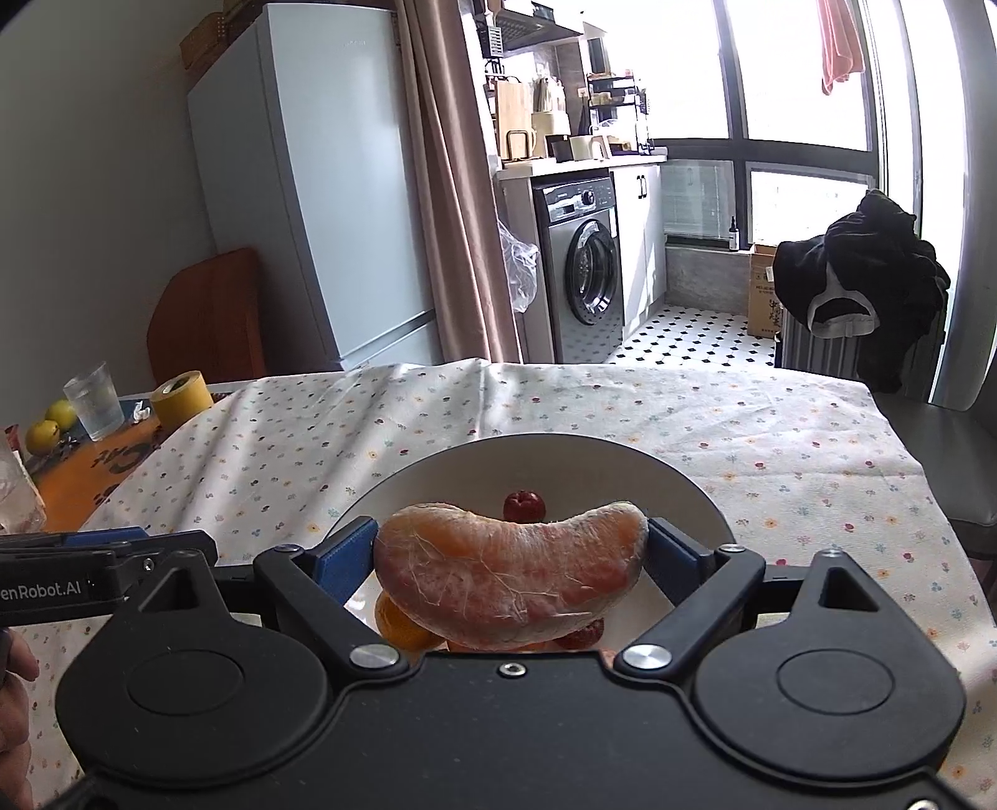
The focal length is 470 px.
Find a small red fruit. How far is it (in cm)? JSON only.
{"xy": [524, 507], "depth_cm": 25.6}
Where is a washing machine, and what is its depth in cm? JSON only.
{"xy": [576, 215], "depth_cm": 166.2}
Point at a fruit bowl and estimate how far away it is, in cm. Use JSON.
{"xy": [579, 473], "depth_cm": 27.0}
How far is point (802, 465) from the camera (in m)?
0.274
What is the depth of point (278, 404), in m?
0.479
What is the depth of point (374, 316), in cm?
106.8
